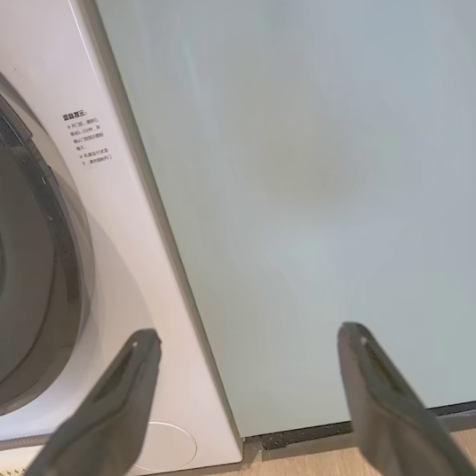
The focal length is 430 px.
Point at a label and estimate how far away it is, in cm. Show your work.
Location: (84, 130)
Edge pixels: (78, 110), (96, 163)
Span in the image = √((96 − 78)² + (163 − 110)²) = 56 px
True span ≈ 4.7 cm
Depth = focal length × true span / span in the image = 430 × 4.7 / 56 = 36.1 cm
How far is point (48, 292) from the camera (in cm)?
42.9
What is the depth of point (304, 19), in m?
0.338
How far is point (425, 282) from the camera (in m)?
0.478
